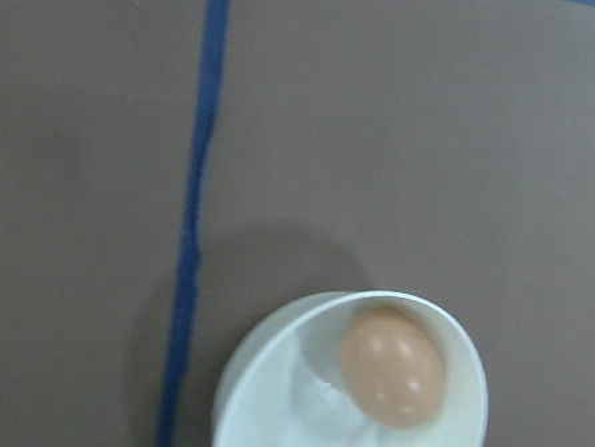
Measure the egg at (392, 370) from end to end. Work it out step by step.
True span ≈ 5.4 cm
Edge pixels: (392, 308), (392, 427)
Apparent span = 427 - 308 = 119 px
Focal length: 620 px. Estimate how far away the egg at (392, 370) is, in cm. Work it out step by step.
Distance from the camera = focal length * true span / apparent span = 620 * 5.4 / 119 = 28.1 cm
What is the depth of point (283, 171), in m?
0.282
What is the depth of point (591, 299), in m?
0.354
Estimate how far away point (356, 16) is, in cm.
29.1
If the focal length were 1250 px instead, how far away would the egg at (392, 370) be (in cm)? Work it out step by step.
Distance from the camera = focal length * true span / apparent span = 1250 * 5.4 / 119 = 56.7 cm
